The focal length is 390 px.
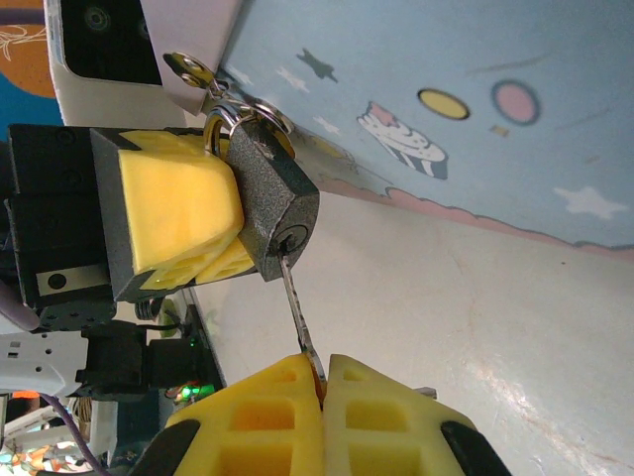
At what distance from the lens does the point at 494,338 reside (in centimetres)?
14.8

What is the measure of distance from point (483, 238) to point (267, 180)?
0.331 feet

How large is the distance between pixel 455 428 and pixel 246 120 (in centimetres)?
8.7

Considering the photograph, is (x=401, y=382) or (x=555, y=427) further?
(x=401, y=382)

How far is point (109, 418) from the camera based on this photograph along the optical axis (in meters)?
0.785

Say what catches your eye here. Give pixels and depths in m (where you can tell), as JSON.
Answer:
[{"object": "padlock", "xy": [275, 212], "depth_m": 0.097}, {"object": "thin silvery key", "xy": [298, 308]}]

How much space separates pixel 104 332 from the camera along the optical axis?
0.450 metres

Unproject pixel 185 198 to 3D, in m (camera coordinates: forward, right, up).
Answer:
(0.104, -0.034, 0.010)

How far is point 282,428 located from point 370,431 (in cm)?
1.9

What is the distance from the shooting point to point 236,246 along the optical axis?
0.117 meters

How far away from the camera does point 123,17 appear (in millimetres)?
145

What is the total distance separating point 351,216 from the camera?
0.242 metres

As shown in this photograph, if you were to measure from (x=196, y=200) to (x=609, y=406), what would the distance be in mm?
133

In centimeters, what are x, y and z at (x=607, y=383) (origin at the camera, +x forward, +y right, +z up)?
(11.4, 8.7, -4.4)

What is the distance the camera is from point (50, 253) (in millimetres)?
141

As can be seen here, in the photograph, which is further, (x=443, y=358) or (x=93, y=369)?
(x=93, y=369)

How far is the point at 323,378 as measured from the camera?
0.259ft

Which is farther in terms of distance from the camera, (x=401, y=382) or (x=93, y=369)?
(x=93, y=369)
